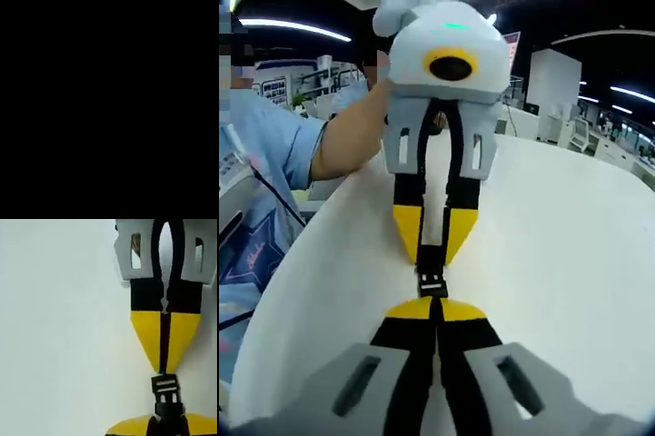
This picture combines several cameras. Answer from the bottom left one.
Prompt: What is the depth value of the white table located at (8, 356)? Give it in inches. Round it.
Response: 7 in.

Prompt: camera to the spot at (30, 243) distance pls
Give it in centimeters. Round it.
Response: 35 cm.

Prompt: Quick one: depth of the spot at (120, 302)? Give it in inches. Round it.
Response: 7 in.

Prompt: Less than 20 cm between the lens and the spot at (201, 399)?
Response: Yep.

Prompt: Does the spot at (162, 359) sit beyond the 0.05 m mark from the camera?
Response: Yep.

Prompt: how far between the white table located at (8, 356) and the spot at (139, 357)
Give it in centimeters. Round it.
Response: 15 cm.

